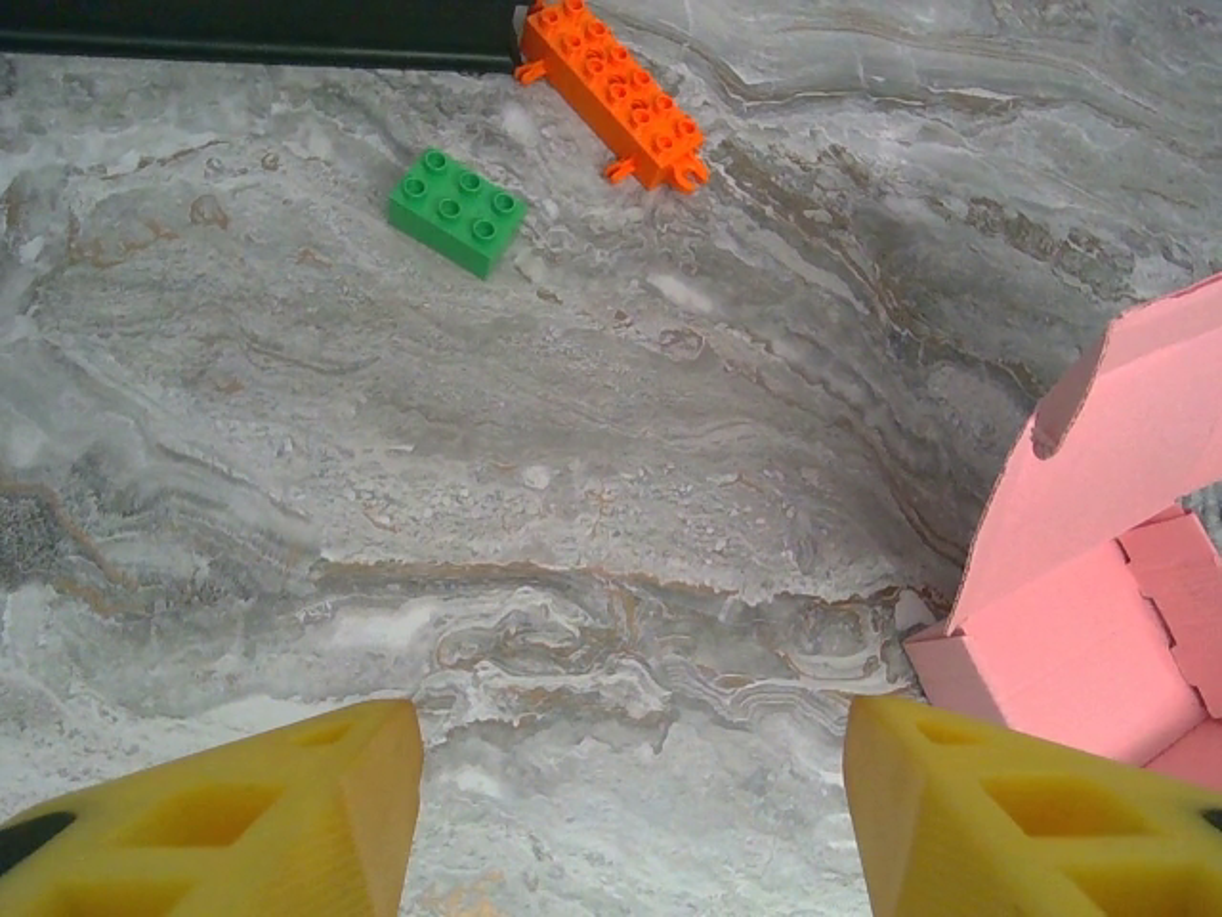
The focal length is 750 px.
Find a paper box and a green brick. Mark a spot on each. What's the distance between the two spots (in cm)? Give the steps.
Paper box: pixel (1079, 639), depth ≈ 35.8 cm
Green brick: pixel (443, 205), depth ≈ 30.6 cm
Difference across the image ≈ 35.1 cm
Depth difference = 35.8 − 30.6 = 5.2 cm
Total distance = √(difference across the image² + depth difference²) = √(35.1² + 5.2²) = 35.5 cm
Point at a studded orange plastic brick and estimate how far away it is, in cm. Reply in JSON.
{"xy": [569, 48], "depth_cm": 34.6}
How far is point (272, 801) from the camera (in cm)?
6.9
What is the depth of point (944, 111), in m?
0.442
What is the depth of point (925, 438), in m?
0.368
